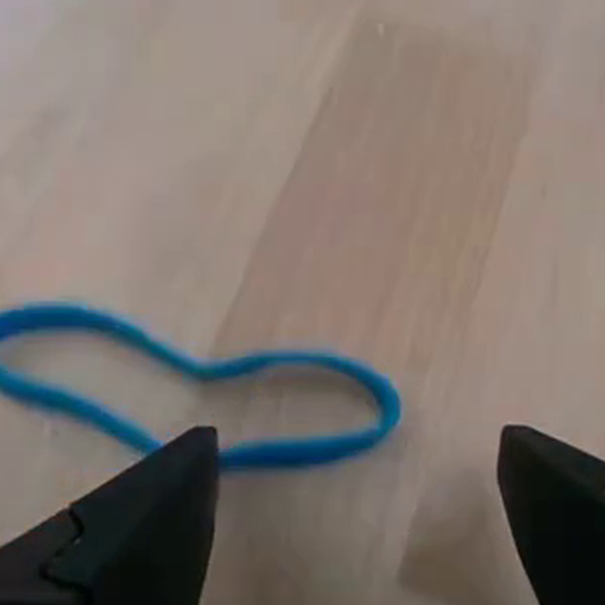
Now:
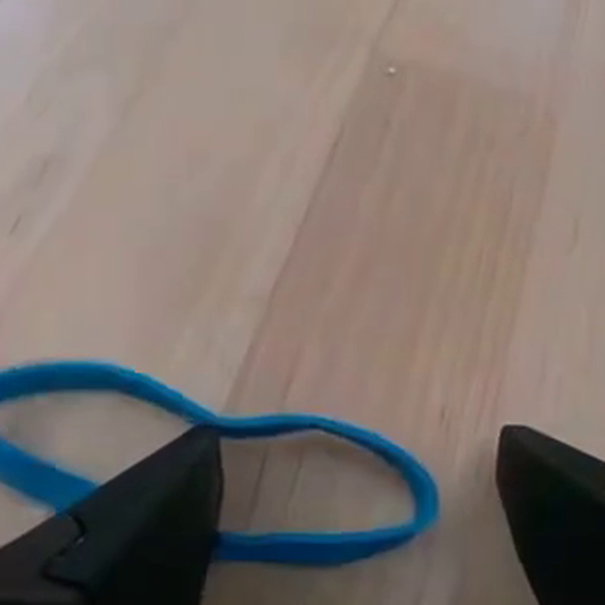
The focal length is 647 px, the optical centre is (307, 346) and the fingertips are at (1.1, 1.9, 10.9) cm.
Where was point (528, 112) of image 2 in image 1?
[507, 72]
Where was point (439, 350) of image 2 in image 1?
[414, 289]
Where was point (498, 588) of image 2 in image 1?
[460, 482]
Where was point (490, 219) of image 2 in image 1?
[466, 174]
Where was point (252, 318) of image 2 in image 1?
[241, 264]
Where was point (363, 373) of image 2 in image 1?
[344, 309]
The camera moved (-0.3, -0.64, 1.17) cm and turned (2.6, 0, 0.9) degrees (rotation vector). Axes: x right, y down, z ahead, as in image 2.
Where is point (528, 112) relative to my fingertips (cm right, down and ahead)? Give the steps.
Same point in image 1: (507, 72)
Lens distortion: small
Without the rotation = (507, 72) rotated by (-2.6, 0, -0.9) degrees = (499, 103)
Shift in x = 499 − 528 = -29 px
Pixels from centre = 499 − 307 = 192 px
Depth = (focal length × move right − pixels from centre × move ahead) / shift = (647 × (-0.3) − 192 × 1.17) / (-29) = (-194.1 − 224.64) / (-29) = -418.74 / (-29) = 14.4 cm
Right of the camera = (x − centre x) × depth / focal length = (528 − 307) × 14.4 / 647 = 4.9 cm
Down from the camera = (y − centre y) × depth / focal length = (112 − 346) × 14.4 / 647 = -5.2 cm
From the fingertips = (right, down, depth) − fingertips = (4.9, -5.2, 14.4) − (1.1, 1.9, 10.9) = (3.8, -7.1, 3.5) cm
Would the fingertips close on that exact spot? no
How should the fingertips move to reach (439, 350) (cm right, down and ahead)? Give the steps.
Same point in image 1: (414, 289)
Lens distortion: small
Without the rotation = (414, 289) rotated by (-2.6, 0, -0.9) degrees = (413, 317)
Shift in y = 317 − 350 = -33 px
Pixels from centre = 317 − 346 = -29 px
Depth = (focal length × move down − pixels from centre × move ahead) / shift = (647 × (-0.64) − (-29) × 1.17) / (-33) = (-414.08 − (-33.93)) / (-33) = -380.15 / (-33) = 11.5 cm
Right of the camera = (x − centre x) × depth / focal length = (439 − 307) × 11.5 / 647 = 2.3 cm
Down from the camera = (y − centre y) × depth / focal length = (350 − 346) × 11.5 / 647 = 0.1 cm
From the fingertips = (right, down, depth) − fingertips = (2.3, 0.1, 11.5) − (1.1, 1.9, 10.9) = (1.2, -1.8, 0.6) cm
Would the fingertips close on that exact spot? maybe
